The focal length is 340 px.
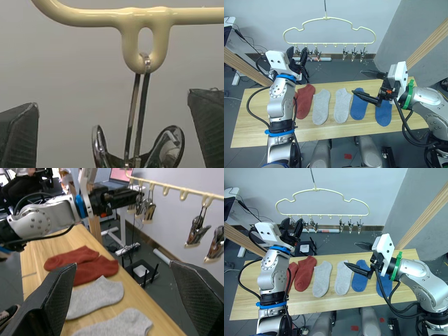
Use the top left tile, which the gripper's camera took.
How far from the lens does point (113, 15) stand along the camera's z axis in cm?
14.5

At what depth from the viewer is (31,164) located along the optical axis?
0.301 feet

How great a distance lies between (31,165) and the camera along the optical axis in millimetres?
91

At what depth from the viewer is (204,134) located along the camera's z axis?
0.323 ft

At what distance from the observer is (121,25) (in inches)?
5.76

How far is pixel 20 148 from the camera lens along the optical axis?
8.3cm

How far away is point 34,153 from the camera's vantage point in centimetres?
9.6
